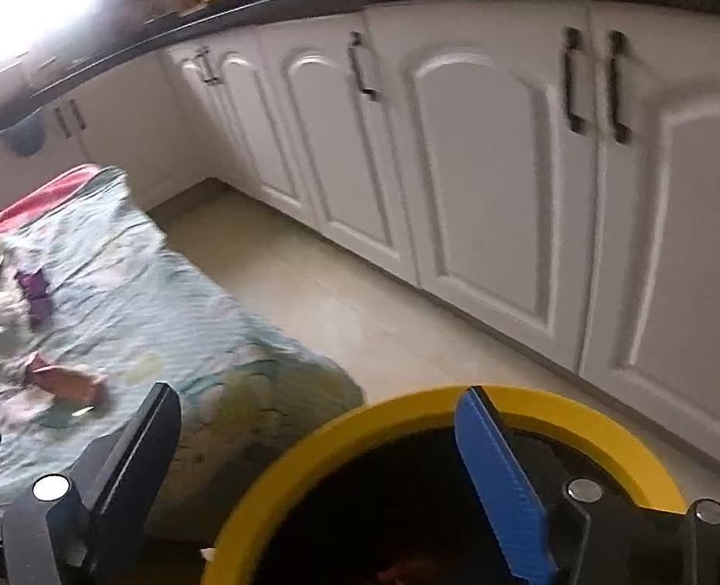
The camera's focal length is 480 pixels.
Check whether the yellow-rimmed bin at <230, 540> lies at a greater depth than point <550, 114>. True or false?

False.

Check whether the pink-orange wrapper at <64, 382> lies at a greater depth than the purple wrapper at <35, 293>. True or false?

False.

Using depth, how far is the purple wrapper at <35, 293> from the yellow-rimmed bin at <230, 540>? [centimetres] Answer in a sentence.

The vector from the purple wrapper at <35, 293> to the yellow-rimmed bin at <230, 540> has a length of 31.5 centimetres.

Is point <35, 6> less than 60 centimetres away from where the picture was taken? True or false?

False.

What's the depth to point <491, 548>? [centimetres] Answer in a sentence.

In this image, the depth of point <491, 548> is roughly 34.9 centimetres.

